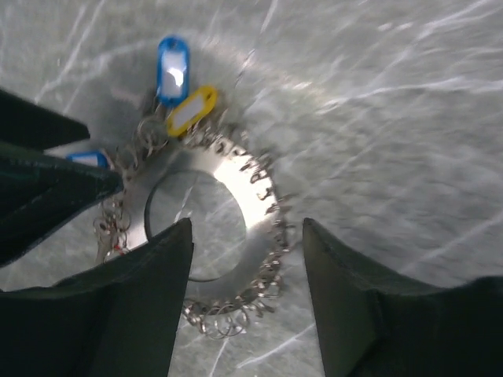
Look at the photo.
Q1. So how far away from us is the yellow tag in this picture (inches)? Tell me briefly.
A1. About 8.3 inches.

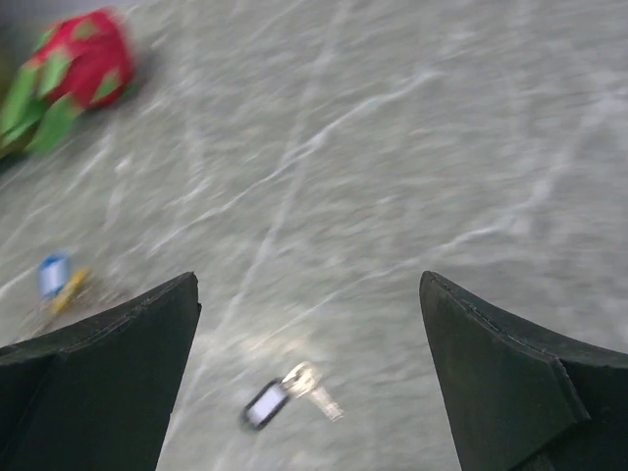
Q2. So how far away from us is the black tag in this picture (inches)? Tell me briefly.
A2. About 12.6 inches.

